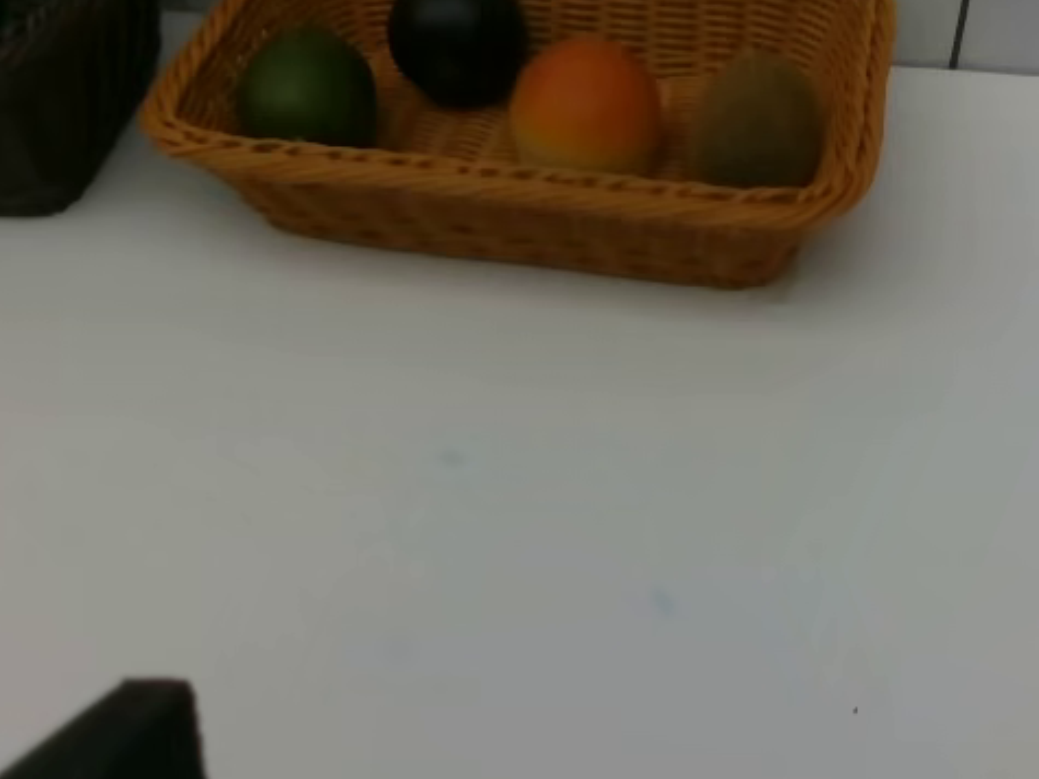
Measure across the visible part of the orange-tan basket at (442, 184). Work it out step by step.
Actual size ≈ 29.5 cm
Opposite edges: (168, 68), (883, 128)
Size in the image = √((883 − 168)² + (128 − 68)²) = 718 px
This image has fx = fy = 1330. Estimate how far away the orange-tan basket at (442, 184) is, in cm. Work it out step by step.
Depth = focal length × actual size / size in the image = 1330 × 29.5 / 718 = 54.6 cm
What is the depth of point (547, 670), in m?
0.430
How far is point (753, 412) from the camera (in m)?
0.507
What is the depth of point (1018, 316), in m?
0.540
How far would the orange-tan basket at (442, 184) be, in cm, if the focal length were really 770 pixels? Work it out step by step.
Depth = focal length × actual size / size in the image = 770 × 29.5 / 718 = 31.6 cm
